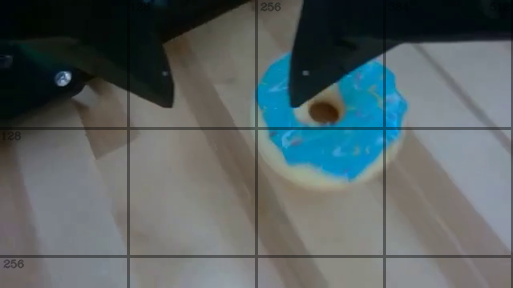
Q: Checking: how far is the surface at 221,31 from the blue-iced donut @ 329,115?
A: approx. 10.2 centimetres
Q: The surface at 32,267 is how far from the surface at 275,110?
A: approx. 16.0 centimetres
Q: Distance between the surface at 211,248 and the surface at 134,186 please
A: approx. 5.9 centimetres
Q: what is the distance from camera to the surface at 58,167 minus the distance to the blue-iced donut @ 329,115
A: approx. 2.4 centimetres
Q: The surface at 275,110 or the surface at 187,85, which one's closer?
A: the surface at 275,110
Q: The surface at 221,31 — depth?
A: approx. 18.4 centimetres
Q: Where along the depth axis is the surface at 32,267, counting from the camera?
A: approx. 14.3 centimetres
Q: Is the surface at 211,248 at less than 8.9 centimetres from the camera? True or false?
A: false
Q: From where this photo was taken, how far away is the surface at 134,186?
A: approx. 15.4 centimetres
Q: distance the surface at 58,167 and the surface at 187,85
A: approx. 9.5 centimetres
